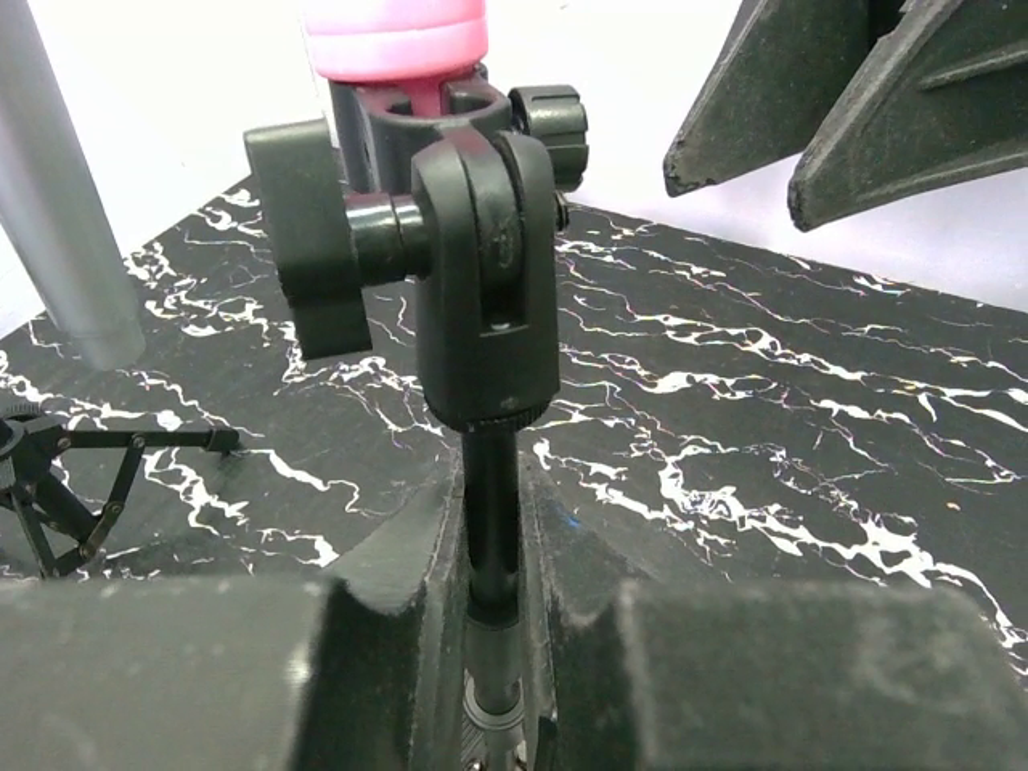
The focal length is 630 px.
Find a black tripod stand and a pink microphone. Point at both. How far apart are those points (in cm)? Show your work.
Black tripod stand: pixel (34, 437), depth ≈ 28.3 cm
Pink microphone: pixel (412, 47), depth ≈ 9.7 cm
Offset across the image ≈ 21.2 cm
Depth offset = 28.3 - 9.7 = 18.6 cm
Straight-line distance = √(offset across the image² + depth offset²) = √(21.2² + 18.6²) = 28.2 cm
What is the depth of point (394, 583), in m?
0.073
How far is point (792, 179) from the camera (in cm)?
14.5
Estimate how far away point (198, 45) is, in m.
0.552
